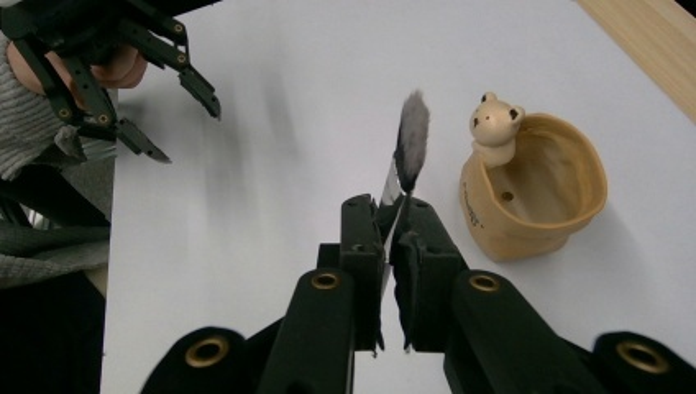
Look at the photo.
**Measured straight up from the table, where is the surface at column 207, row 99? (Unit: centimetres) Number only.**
8.4

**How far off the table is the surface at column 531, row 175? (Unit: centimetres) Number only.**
2.0

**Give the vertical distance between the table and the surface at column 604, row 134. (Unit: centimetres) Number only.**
0.0

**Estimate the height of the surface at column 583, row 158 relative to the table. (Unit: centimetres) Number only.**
6.8

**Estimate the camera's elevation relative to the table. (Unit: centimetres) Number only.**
26.9

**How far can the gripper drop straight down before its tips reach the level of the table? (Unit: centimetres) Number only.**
16.6

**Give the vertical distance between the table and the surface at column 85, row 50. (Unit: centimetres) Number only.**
12.7

